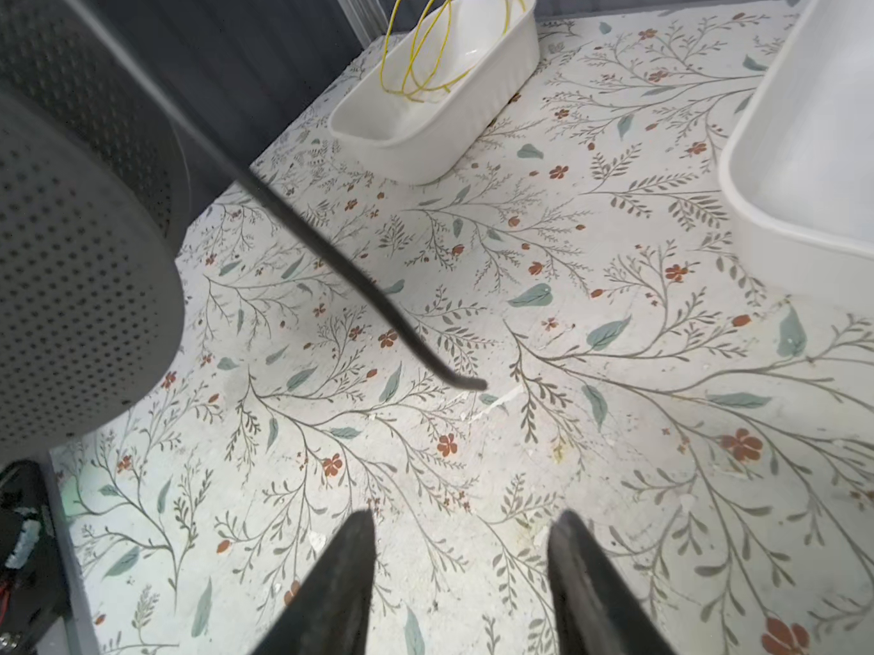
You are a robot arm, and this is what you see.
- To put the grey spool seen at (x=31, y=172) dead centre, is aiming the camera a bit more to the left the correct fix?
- Yes.
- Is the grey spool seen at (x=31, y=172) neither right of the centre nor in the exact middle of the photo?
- Yes.
